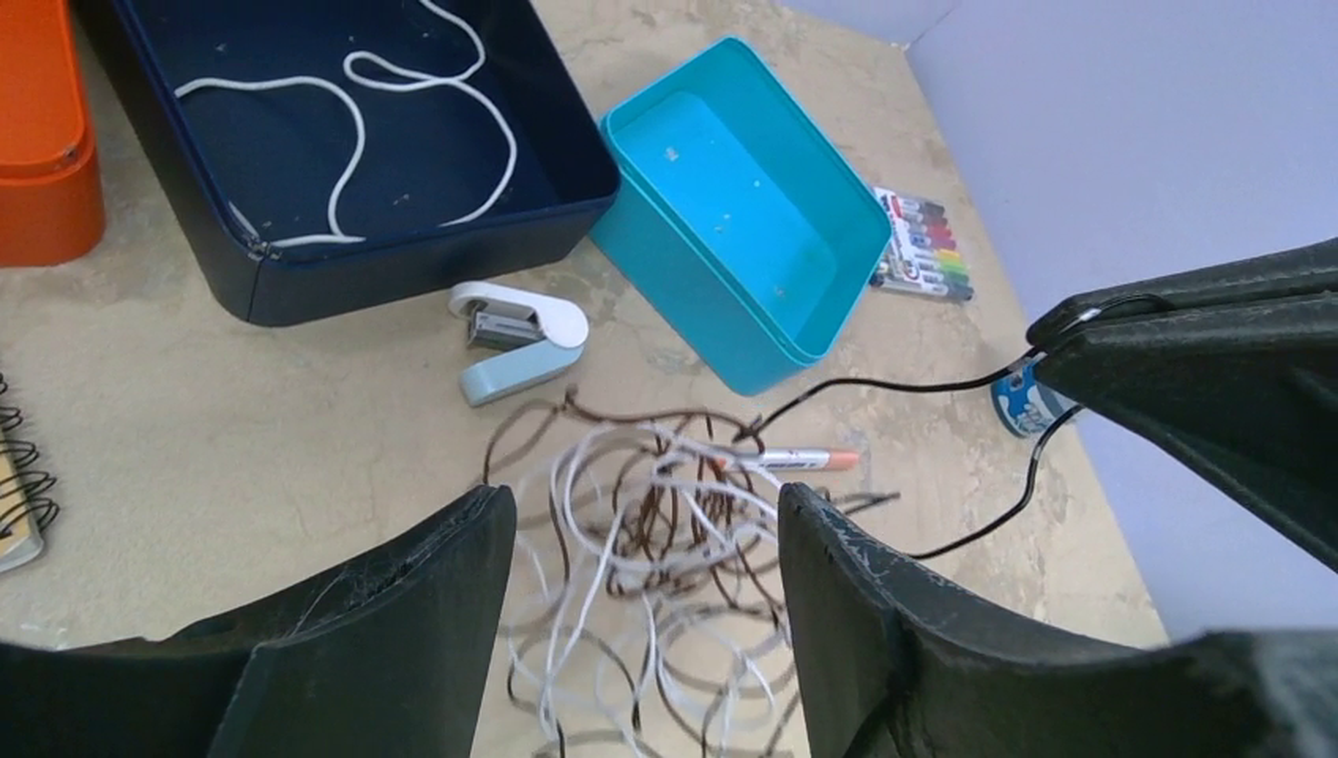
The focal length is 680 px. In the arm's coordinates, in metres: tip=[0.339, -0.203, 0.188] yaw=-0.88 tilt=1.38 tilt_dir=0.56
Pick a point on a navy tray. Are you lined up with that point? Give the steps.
Navy tray: pixel (248, 149)
Going straight down, the gripper lands at: (419, 619)
Gap right in the picture ≈ -0.115 m
Gap up in the picture ≈ 0.187 m
Picture right, in the arm's axes = (cos(yaw), sin(yaw)) = (cos(-0.88), sin(-0.88)) = (0.637, -0.771)
Picture up, in the arm's axes = (-sin(yaw), cos(yaw)) = (0.771, 0.637)
Move = gap right × picture right + gap up × picture up = -0.115 × (0.637, -0.771) + 0.187 × (0.771, 0.637) = (0.071, 0.208) m
Target = tip + move = (0.339, -0.203) + (0.071, 0.208) = (0.410, 0.005) m
Distance to move = √(0.071² + 0.208²) = 0.220 m
Lined up (within 0.02 m)? 0.220 ≥ 0.02, so no
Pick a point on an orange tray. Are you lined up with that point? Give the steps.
Orange tray: pixel (52, 220)
Going straight down, the gripper lands at: (419, 619)
Gap right in the picture ≈ -0.152 m
Gap up in the picture ≈ 0.108 m
Picture right, in the arm's axes = (cos(yaw), sin(yaw)) = (cos(-0.88), sin(-0.88)) = (0.637, -0.771)
Picture up, in the arm's axes = (-sin(yaw), cos(yaw)) = (0.771, 0.637)
Move = gap right × picture right + gap up × picture up = -0.152 × (0.637, -0.771) + 0.108 × (0.771, 0.637) = (-0.014, 0.186) m
Target = tip + move = (0.339, -0.203) + (-0.014, 0.186) = (0.325, -0.017) m
Distance to move = √((-0.014)² + 0.186²) = 0.187 m
Lined up (within 0.02 m)? 0.187 ≥ 0.02, so no
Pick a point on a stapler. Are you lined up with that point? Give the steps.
Stapler: pixel (532, 324)
Going straight down, the gripper lands at: (419, 619)
Gap right in the picture ≈ 0.021 m
Gap up in the picture ≈ 0.137 m
Picture right, in the arm's axes = (cos(yaw), sin(yaw)) = (cos(-0.88), sin(-0.88)) = (0.637, -0.771)
Picture up, in the arm's axes = (-sin(yaw), cos(yaw)) = (0.771, 0.637)
Move = gap right × picture right + gap up × picture up = 0.021 × (0.637, -0.771) + 0.137 × (0.771, 0.637) = (0.119, 0.071) m
Target = tip + move = (0.339, -0.203) + (0.119, 0.071) = (0.458, -0.132) m
Distance to move = √(0.119² + 0.071²) = 0.139 m
Lined up (within 0.02 m)? 0.139 ≥ 0.02, so no
